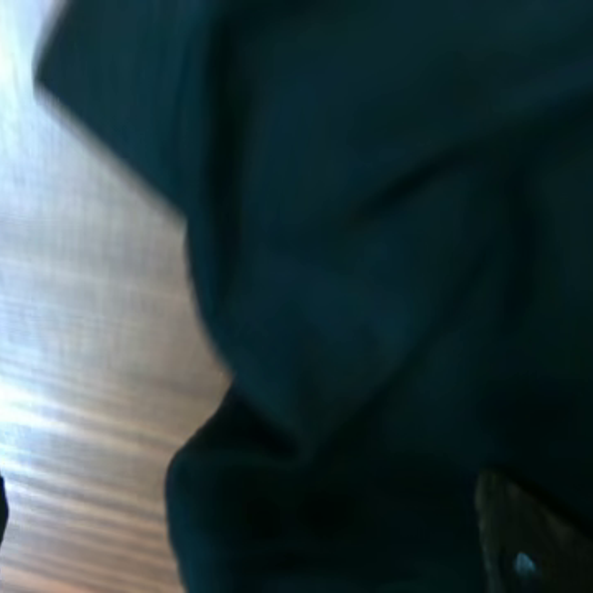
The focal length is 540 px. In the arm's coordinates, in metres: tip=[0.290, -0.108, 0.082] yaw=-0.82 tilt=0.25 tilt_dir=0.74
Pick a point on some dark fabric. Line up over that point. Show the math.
Dark fabric: at (460, 173)
Where the gripper would land: (239, 346)
Error right in the image: about 0.069 m
Error up in the image: about 0.058 m
Image right, in the arm's axes = (cos(yaw), sin(yaw)) = (cos(-0.82), sin(-0.82)) = (0.682, -0.731)
Image up, in the arm's axes = (-sin(yaw), cos(yaw)) = (0.731, 0.682)
Move = error right * image right + error up * image up = 0.069 * (0.682, -0.731) + 0.058 * (0.731, 0.682) = (0.089, -0.011) m
Goal = tip + move = (0.290, -0.108) + (0.089, -0.011) = (0.379, -0.119) m
Length of the move = sqrt(0.089^2 + (-0.011)^2) = 0.090 m
Lined up to begin with (within 0.02 m)? 0.090 >= 0.02, so no
